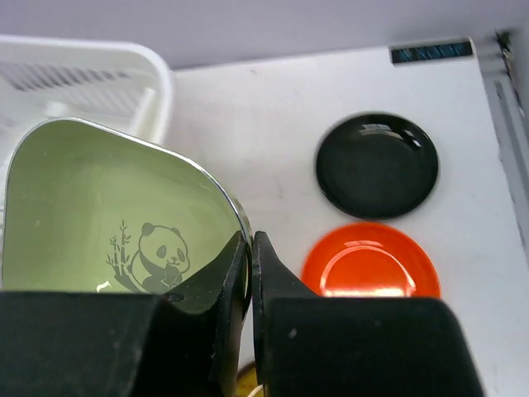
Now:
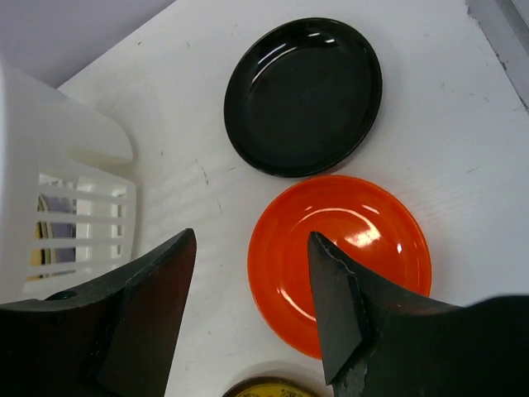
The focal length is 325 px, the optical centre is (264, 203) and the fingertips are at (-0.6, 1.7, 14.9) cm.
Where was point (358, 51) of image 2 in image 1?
[430, 159]
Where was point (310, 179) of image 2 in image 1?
[369, 222]
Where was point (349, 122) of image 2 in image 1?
[409, 197]
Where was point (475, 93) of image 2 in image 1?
[493, 209]
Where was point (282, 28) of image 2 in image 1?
[391, 116]
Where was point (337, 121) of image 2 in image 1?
[400, 193]
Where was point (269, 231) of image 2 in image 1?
[327, 245]
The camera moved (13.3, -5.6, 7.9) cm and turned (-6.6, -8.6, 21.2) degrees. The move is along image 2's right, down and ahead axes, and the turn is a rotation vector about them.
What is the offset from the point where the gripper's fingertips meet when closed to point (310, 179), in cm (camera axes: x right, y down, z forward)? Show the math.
Same point in image 1: (369, 222)
Lens distortion: small
Without the rotation = (369, 222) rotated by (6.6, 8.6, -21.2) degrees = (419, 134)
Disparity in x = 419 - 310 = 109 px
Pixels from centre = 419 - 264 = 155 px
Depth = (focal length · move right - pixels from centre · move ahead) / disparity = (325 · 13.3 - 155 · 7.9) / 109 = (4322.5 - 1224.5) / 109 = 3098 / 109 = 28.4 cm
Right of the camera = (x - centre x) · depth / focal length = (310 - 264) · 28.4 / 325 = 4.0 cm
Down from the camera = (y - centre y) · depth / focal length = (179 - 203) · 28.4 / 325 = -2.1 cm
From the fingertips = (right, down, depth) - fingertips = (4.0, -2.1, 28.4) - (-0.6, 1.7, 14.9) = (4.6, -3.8, 13.5) cm
Between the fingers? no
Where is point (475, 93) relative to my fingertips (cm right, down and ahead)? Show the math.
Same point in image 1: (493, 209)
Lens distortion: small
Without the rotation = (493, 209) rotated by (6.6, 8.6, -21.2) degrees = (557, 64)
Disparity in x = 557 - 475 = 82 px
Pixels from centre = 557 - 264 = 293 px
Depth = (focal length · move right - pixels from centre · move ahead) / disparity = (325 · 13.3 - 293 · 7.9) / 82 = (4322.5 - 2314.7) / 82 = 2007.8 / 82 = 24.5 cm
Right of the camera ≈ 16.1 cm
Down from the camera ≈ -8.5 cm
From the fingertips = (right, down, depth) - fingertips = (16.1, -8.5, 24.5) - (-0.6, 1.7, 14.9) = (16.7, -10.2, 9.6) cm
Between the fingers? no
